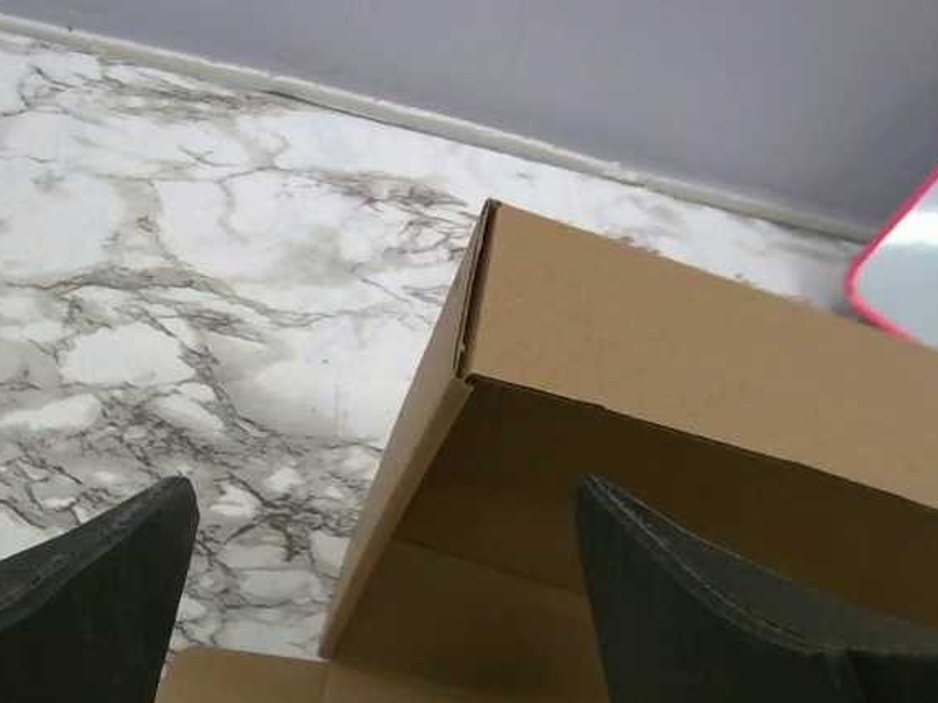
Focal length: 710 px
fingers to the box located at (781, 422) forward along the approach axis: 11 millimetres
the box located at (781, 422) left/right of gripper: right
